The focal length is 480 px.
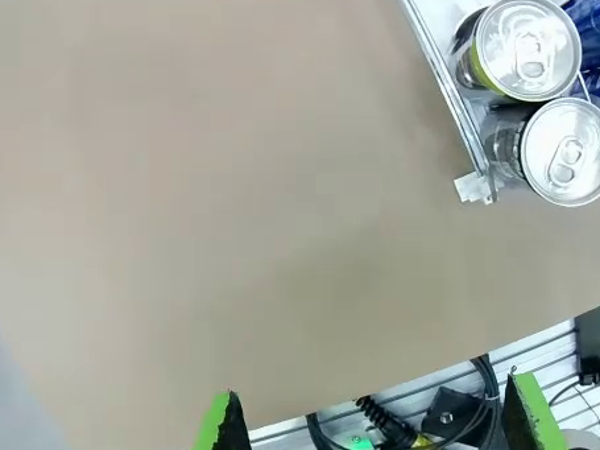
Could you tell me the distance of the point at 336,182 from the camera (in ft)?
1.145

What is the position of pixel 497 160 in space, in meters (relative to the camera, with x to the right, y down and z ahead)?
(0.116, -0.040, 0.265)

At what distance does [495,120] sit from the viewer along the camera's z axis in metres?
0.270

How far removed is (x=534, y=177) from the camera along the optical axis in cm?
20.5

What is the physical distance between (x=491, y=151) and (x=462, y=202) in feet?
0.207

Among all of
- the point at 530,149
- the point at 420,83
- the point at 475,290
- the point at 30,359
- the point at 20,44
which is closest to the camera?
the point at 530,149

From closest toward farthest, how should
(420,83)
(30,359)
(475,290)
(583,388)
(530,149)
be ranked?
(530,149), (420,83), (475,290), (30,359), (583,388)

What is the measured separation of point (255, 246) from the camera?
371 millimetres

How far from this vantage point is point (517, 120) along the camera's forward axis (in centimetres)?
21.7

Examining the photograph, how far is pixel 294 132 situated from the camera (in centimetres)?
34.7

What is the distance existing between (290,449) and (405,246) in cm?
35.2

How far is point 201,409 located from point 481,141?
333 millimetres

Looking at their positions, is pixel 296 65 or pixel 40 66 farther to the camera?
pixel 40 66

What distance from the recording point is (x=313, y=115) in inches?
13.45

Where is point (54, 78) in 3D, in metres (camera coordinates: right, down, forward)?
(-0.218, -0.132, 0.374)

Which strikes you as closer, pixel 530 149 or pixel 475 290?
pixel 530 149

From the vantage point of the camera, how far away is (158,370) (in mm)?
415

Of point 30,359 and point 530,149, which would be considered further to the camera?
point 30,359

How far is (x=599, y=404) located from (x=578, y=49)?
493 millimetres

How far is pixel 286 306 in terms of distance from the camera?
0.377 m

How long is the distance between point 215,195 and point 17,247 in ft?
0.738

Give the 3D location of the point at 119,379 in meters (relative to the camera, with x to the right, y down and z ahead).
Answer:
(-0.179, 0.147, 0.427)

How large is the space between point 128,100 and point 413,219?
0.244 metres
